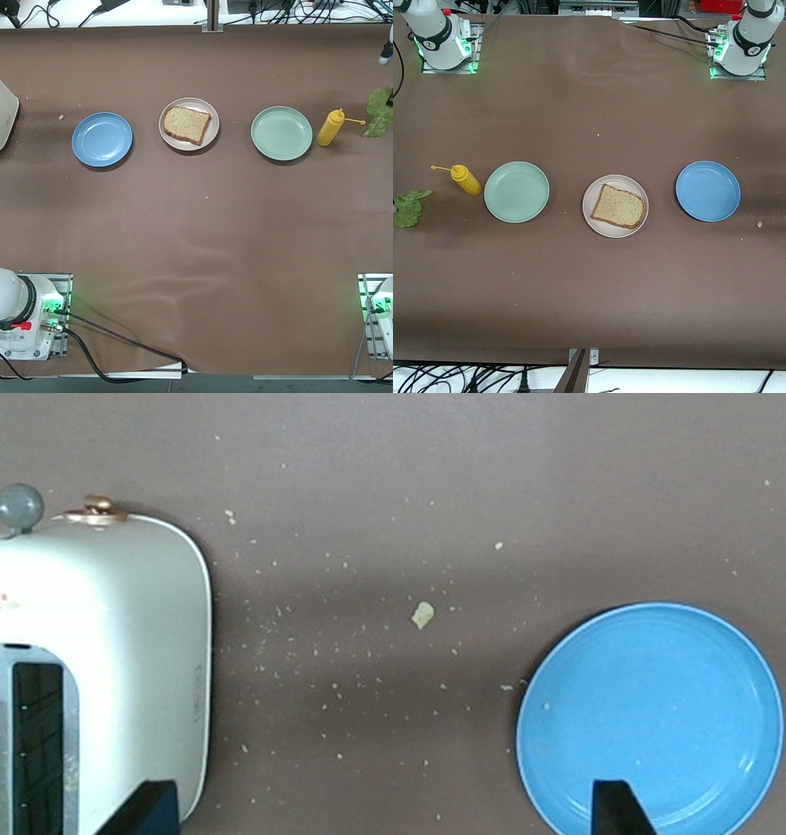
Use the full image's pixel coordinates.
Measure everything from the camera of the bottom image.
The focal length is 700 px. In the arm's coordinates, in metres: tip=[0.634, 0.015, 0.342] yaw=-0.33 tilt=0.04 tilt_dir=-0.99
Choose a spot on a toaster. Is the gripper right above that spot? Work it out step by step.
Toaster: at (47, 632)
Where the gripper would land: (404, 563)
Offset right in the picture ≈ -0.175 m
Offset up in the picture ≈ -0.004 m
Picture right, in the arm's axes = (cos(yaw), sin(yaw)) = (cos(-0.33), sin(-0.33)) = (0.946, -0.324)
Picture up, in the arm's axes = (-sin(yaw), cos(yaw)) = (0.324, 0.946)
Move = offset right × picture right + offset up × picture up = -0.175 × (0.946, -0.324) + (-0.004) × (0.324, 0.946) = (-0.167, 0.053) m
Target = tip + move = (0.634, 0.015) + (-0.167, 0.053) = (0.467, 0.068) m
Length of the move = √((-0.167)² + 0.053²) = 0.175 m
Lined up (within 0.02 m)? 0.175 ≥ 0.02, so no
